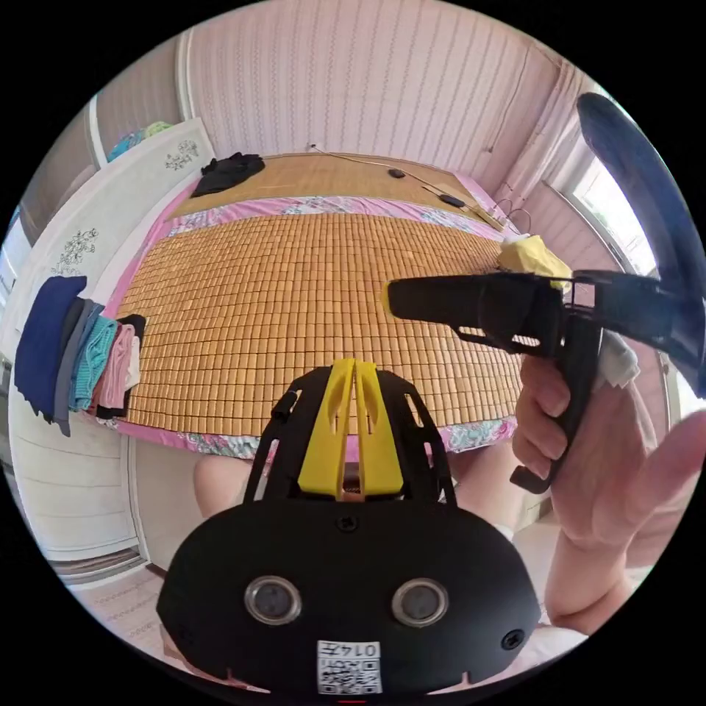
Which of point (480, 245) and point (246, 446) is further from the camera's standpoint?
point (480, 245)

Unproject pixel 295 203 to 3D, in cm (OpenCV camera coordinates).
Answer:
(-28.7, -75.4, 80.7)

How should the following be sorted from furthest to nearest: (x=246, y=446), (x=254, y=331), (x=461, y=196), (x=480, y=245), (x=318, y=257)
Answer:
(x=461, y=196), (x=480, y=245), (x=318, y=257), (x=254, y=331), (x=246, y=446)

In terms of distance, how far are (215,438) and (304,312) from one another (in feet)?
1.354

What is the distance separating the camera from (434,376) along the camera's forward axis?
0.532 meters

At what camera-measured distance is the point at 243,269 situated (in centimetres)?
61.5

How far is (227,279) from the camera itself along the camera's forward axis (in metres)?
0.595

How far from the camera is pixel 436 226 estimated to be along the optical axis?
0.827 meters

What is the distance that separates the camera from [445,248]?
764mm

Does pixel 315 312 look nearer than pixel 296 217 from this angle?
Yes

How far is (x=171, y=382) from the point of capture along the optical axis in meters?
0.448

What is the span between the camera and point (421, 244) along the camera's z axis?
2.461 feet

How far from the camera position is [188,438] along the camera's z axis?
16.22 inches

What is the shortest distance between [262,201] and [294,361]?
0.914 metres

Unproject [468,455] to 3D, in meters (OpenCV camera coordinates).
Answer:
(0.359, 0.301, 0.554)

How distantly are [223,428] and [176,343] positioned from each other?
0.321 meters

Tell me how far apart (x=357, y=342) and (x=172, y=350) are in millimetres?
566

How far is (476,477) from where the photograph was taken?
419 millimetres

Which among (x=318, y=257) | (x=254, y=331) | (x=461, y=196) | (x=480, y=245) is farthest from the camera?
(x=461, y=196)

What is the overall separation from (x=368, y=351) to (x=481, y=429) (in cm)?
38.8

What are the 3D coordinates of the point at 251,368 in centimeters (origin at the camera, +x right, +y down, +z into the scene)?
(-26.6, 2.1, 49.3)

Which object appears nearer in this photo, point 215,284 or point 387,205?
point 215,284

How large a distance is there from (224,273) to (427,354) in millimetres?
720
